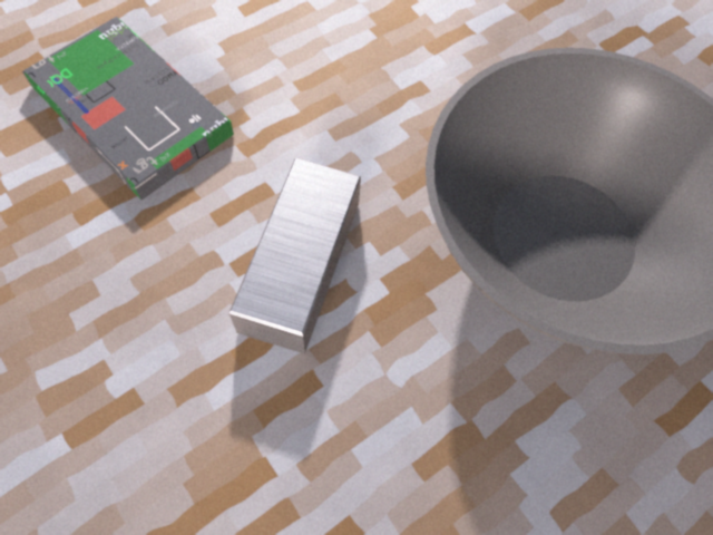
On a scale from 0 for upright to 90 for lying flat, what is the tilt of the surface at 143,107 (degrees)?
90 deg
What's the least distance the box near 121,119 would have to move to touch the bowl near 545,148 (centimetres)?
9.8 cm
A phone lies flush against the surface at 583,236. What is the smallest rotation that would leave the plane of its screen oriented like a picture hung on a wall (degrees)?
90 deg
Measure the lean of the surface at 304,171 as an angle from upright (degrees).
90 deg
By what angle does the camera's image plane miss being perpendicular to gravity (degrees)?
25 deg
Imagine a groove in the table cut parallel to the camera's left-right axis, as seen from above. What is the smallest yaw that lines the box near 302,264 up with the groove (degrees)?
73 deg
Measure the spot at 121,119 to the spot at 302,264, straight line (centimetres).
11.4 cm
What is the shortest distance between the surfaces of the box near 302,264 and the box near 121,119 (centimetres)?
4.1 cm
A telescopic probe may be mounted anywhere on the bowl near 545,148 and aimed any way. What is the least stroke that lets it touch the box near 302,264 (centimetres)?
3.2 cm
